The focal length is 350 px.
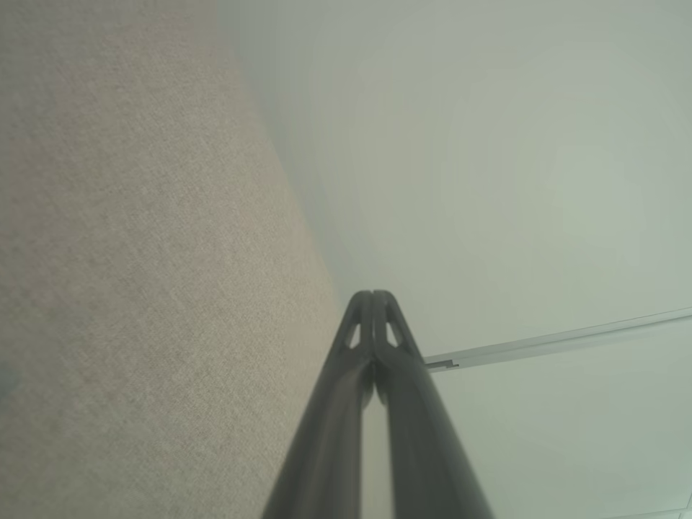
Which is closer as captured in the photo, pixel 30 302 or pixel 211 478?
pixel 30 302

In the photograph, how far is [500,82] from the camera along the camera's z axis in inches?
24.83

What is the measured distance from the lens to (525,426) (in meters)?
0.972

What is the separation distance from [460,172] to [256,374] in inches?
24.00

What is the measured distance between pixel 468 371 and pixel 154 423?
897 mm

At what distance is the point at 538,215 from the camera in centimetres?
72.4

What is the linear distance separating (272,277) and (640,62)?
72.4 cm

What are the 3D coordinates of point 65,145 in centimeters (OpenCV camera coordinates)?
(-12.3, -5.0, 16.5)

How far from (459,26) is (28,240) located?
2.257ft

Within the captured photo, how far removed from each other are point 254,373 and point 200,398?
53 millimetres

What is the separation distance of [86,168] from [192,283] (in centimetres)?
7.8

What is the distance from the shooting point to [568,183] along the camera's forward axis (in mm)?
684

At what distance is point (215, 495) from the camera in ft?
0.628

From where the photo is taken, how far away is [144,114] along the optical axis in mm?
217

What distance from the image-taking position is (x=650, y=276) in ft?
2.378

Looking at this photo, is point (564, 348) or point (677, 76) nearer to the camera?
point (677, 76)

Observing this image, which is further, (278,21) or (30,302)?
(278,21)

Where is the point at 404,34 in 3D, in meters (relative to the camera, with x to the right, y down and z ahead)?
(0.105, -0.397, 0.628)

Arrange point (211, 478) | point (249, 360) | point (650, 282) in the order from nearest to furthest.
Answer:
point (211, 478)
point (249, 360)
point (650, 282)

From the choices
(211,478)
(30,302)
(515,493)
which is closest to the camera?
(30,302)

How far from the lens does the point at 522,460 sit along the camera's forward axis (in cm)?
102.9

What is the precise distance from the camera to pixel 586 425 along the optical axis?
93.3cm

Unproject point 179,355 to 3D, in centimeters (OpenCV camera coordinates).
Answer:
(-8.9, 5.2, 19.4)
